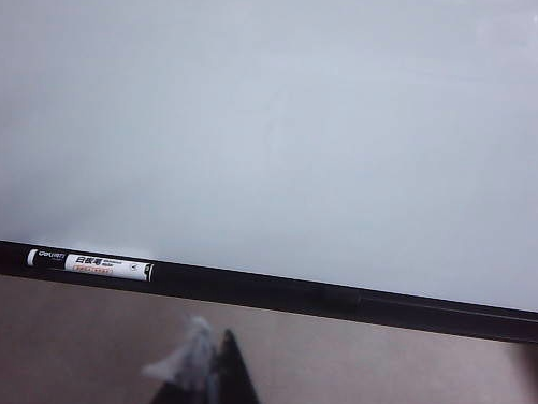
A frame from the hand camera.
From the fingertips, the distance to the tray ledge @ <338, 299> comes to 0.382 m.
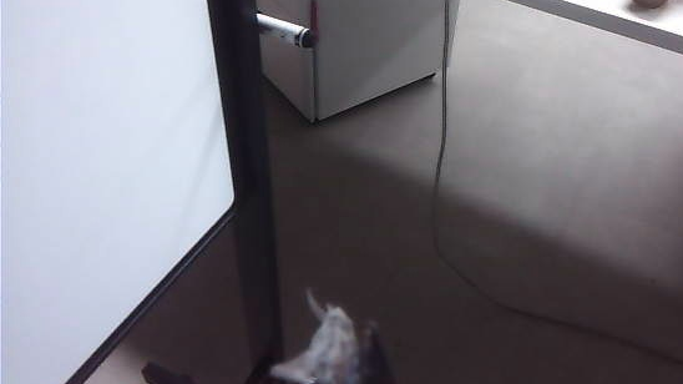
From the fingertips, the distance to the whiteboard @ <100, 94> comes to 0.316 m.
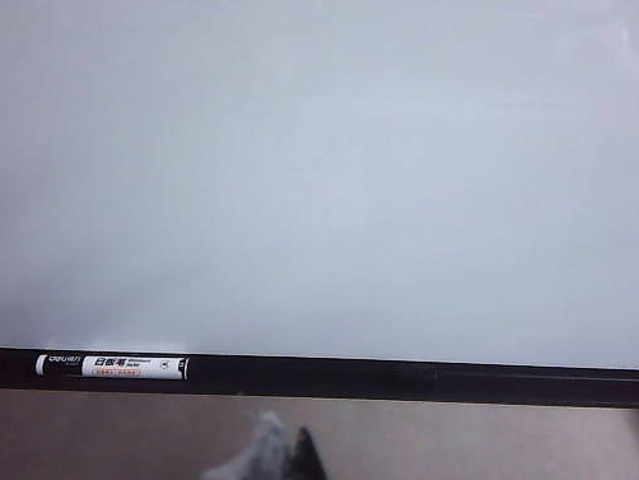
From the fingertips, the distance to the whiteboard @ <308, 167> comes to 0.308 m.
